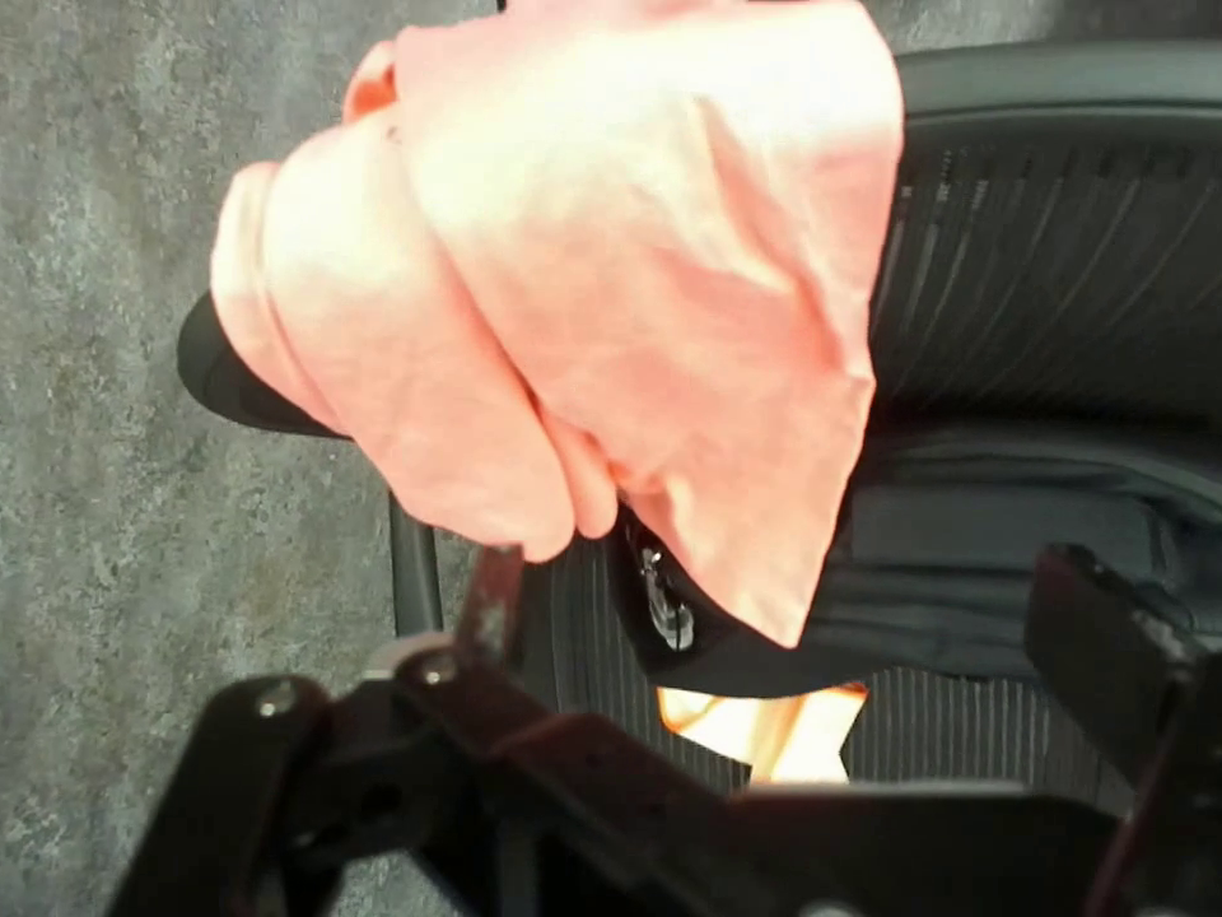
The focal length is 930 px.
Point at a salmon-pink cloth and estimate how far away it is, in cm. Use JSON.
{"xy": [549, 265], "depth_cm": 24.5}
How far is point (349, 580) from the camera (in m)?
1.393
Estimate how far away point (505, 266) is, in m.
0.244
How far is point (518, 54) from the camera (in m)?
0.235
